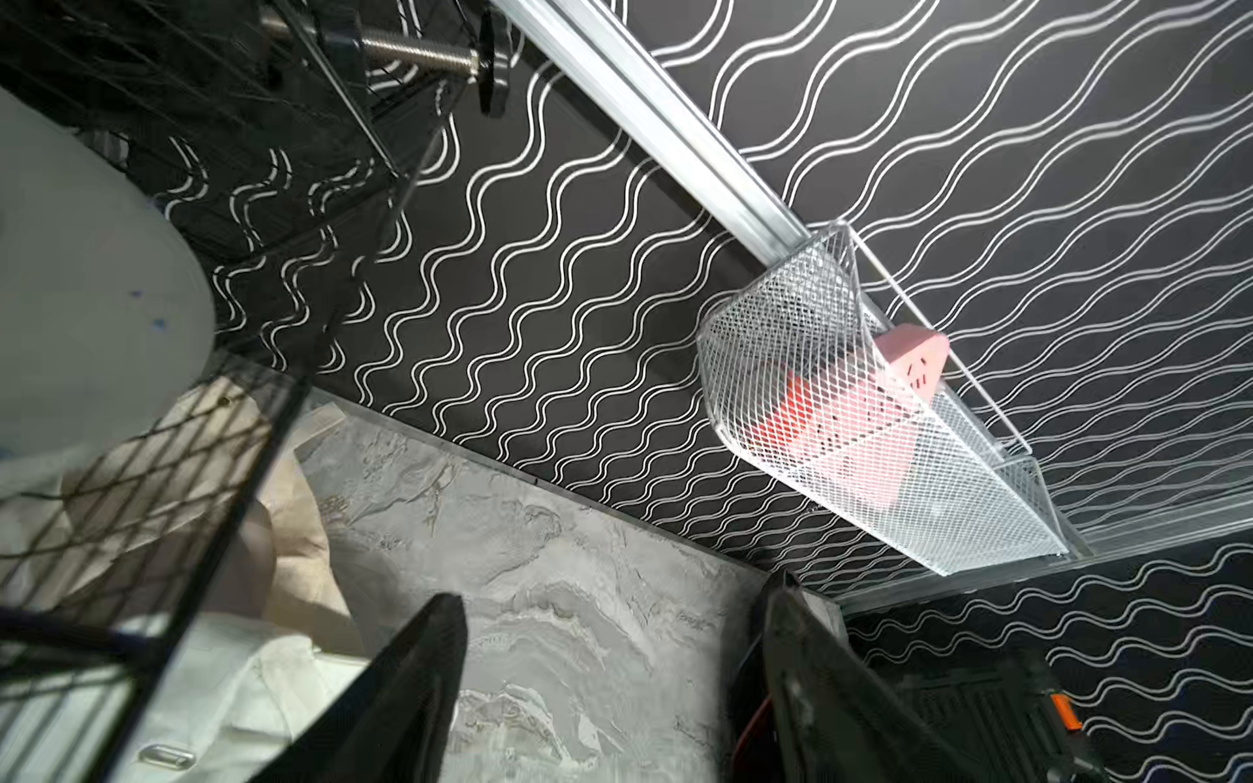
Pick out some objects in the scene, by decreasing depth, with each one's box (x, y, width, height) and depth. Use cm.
pink power strip: [745, 324, 204, 186]; 28.0 cm
white mesh basket: [697, 224, 371, 350]; 27.3 cm

